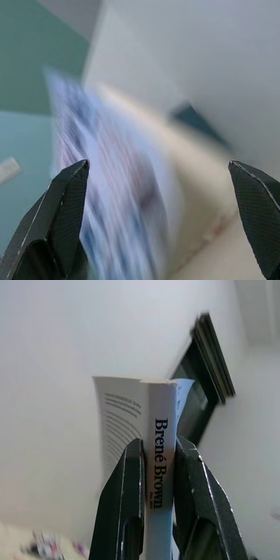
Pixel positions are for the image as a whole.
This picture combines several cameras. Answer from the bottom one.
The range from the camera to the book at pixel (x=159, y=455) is 8.8 cm.
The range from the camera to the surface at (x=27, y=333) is 84.2 cm.
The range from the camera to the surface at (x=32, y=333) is 85.0 cm.
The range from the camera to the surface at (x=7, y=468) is 85.0 cm.
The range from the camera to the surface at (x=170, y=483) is 9.0 cm.
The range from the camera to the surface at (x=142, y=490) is 7.2 cm.
